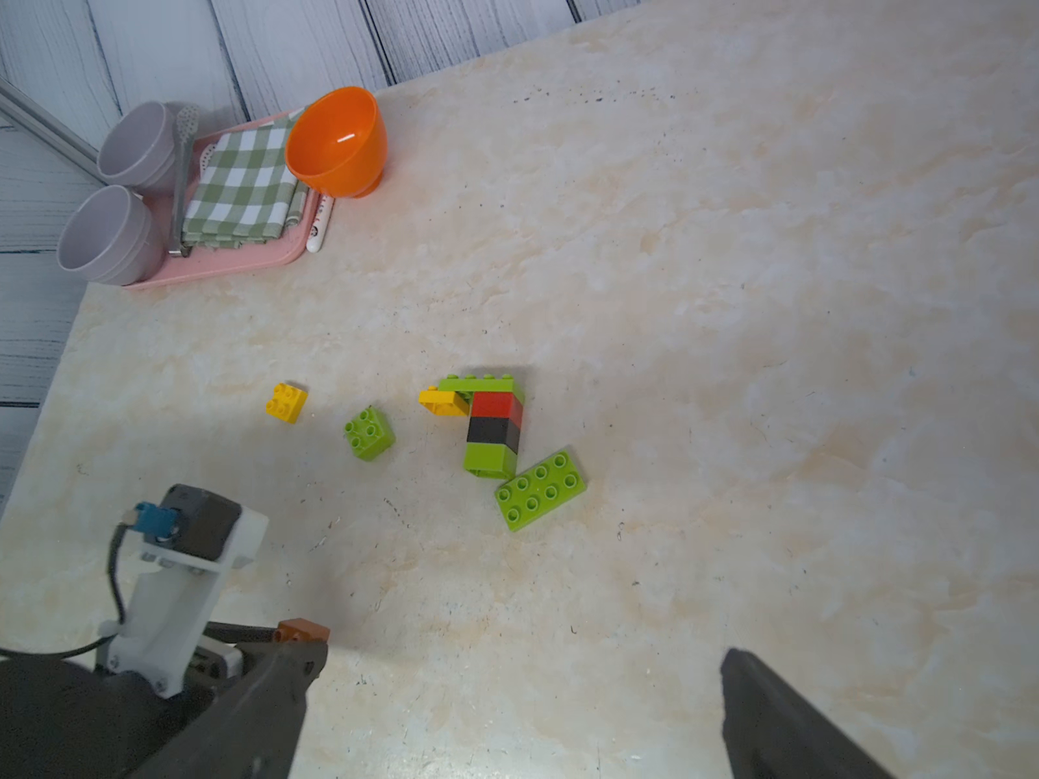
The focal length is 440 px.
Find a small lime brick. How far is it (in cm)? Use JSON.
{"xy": [369, 433], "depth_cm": 36.7}
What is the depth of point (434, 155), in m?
0.471
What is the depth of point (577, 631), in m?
0.296
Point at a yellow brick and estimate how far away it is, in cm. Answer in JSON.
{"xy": [287, 402], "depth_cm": 42.0}
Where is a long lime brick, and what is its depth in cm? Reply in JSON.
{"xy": [540, 491], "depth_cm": 32.2}
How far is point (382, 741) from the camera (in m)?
0.313
